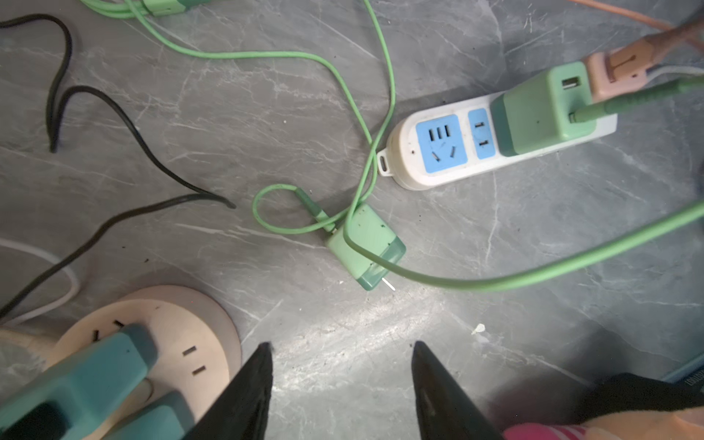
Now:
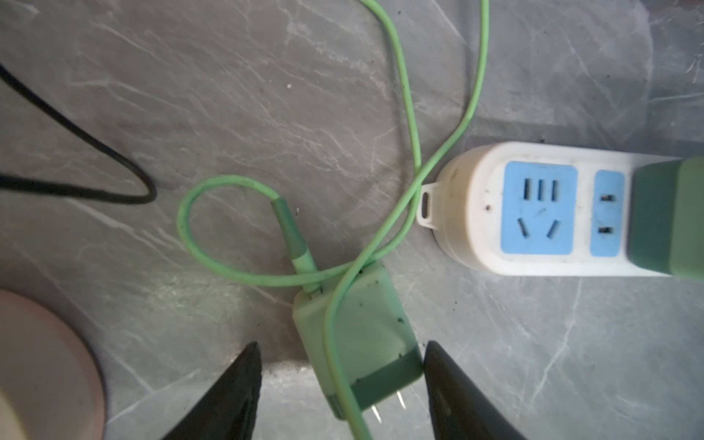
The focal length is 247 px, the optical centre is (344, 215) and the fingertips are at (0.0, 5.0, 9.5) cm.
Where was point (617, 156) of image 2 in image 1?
[479, 99]
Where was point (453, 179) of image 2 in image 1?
[392, 143]
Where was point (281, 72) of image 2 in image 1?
[278, 115]
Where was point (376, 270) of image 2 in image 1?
[363, 205]
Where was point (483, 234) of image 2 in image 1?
[415, 167]
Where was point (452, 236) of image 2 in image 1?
[401, 175]
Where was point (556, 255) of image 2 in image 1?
[459, 165]
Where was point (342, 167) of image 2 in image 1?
[328, 158]
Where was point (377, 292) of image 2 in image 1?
[365, 215]
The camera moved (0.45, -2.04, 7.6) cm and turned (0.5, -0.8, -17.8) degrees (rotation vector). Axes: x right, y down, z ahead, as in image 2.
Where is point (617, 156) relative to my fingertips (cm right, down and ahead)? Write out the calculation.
In image 1: (479, 99)
Lens distortion: small
Without the rotation = (479, 99) rotated by (-0.5, 0.8, 17.8) degrees = (512, 148)
Parallax in x = 512 − 617 = -105 px
Pixels from centre = 512 − 344 = 168 px
Depth = (focal length × move right − pixels from centre × move ahead) / parallax = (247 × 0.45 − 168 × 7.6) / (-105) = (111.15 − 1276.8) / (-105) = -1165.65 / (-105) = 11.1 cm
Right of the camera ≈ 12.3 cm
Down from the camera ≈ -2.5 cm
Offset = (right, down, depth) − fingertips = (12.3, -2.5, 11.1) − (0.0, 5.0, 9.5) = (12.3, -7.5, 1.6) cm
Is that point where the fingertips would close? no
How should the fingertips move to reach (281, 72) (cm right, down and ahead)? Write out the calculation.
In image 1: (278, 115)
Lens distortion: small, but non-square pixels can throw off triangulation
Estimated depth ≈ 11.0 cm
Right of the camera ≈ -2.8 cm
Down from the camera ≈ -6.0 cm
Offset = (right, down, depth) − fingertips = (-2.8, -6.0, 11.0) − (0.0, 5.0, 9.5) = (-2.8, -11.0, 1.5) cm
Is that point where the fingertips would close? no
